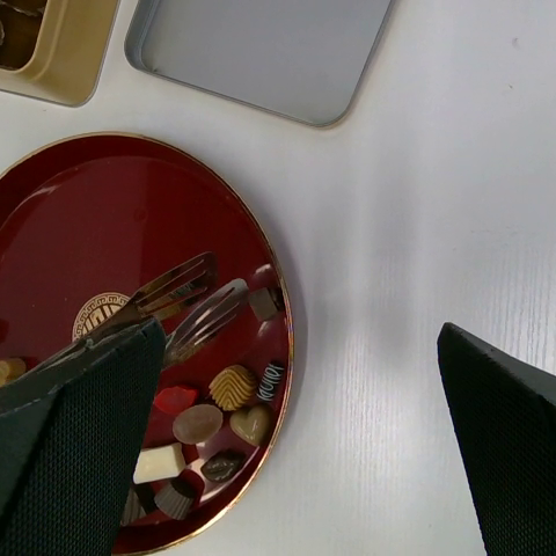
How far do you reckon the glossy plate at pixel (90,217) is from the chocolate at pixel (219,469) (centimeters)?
21.4 centimeters
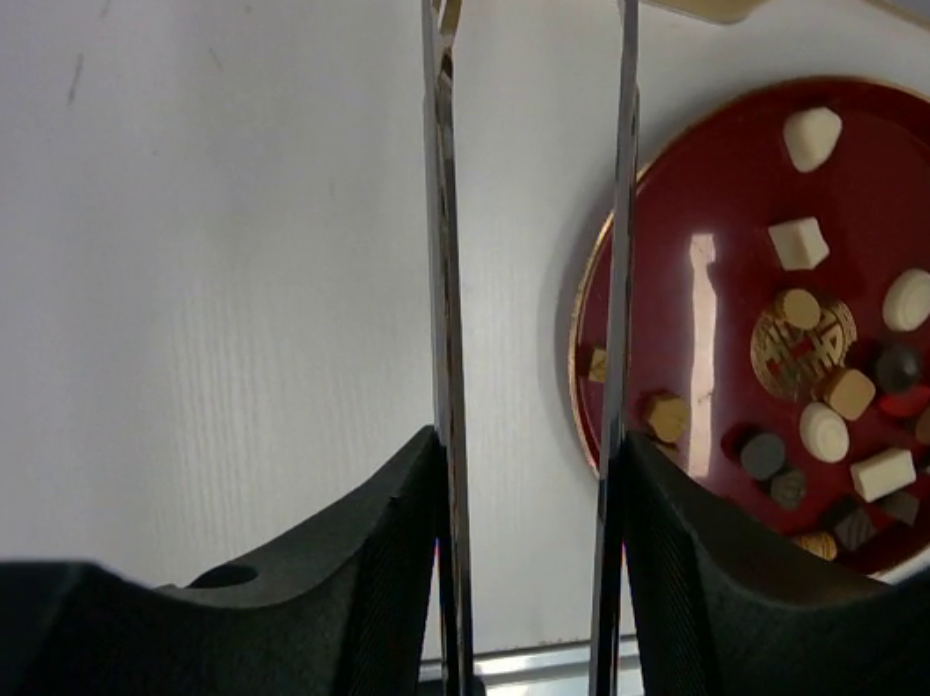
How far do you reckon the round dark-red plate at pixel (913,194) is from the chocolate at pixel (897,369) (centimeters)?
10.7 centimeters
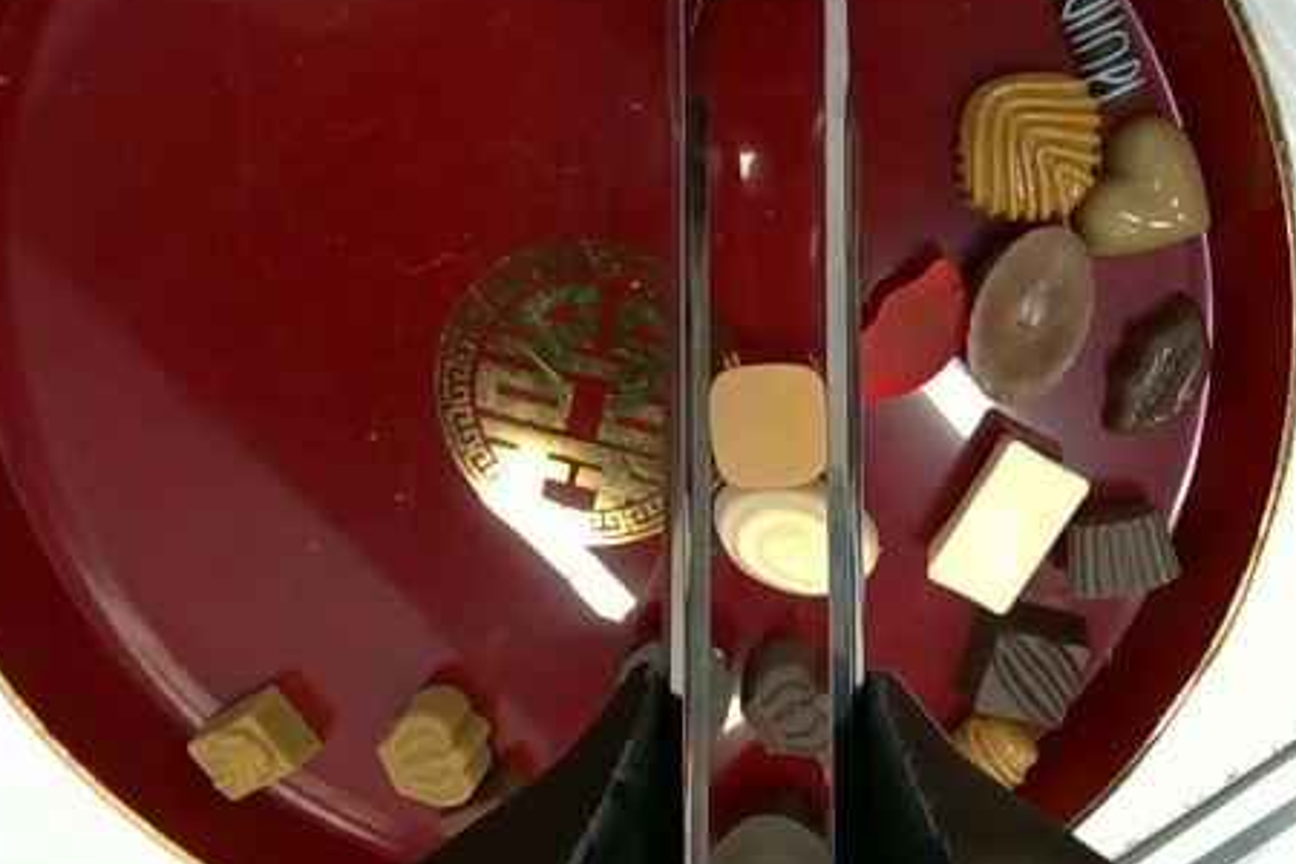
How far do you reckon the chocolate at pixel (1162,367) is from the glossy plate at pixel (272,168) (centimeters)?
19.6 centimeters
